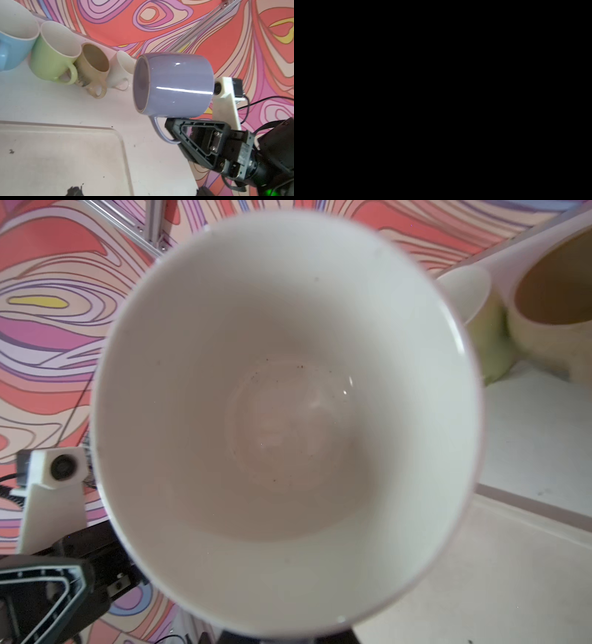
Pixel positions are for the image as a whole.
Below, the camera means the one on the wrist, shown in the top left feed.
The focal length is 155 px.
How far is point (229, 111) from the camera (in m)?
0.246
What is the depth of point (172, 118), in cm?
22.1
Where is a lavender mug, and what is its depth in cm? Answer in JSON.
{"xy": [177, 87], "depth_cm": 18.3}
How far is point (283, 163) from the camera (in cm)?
22.8
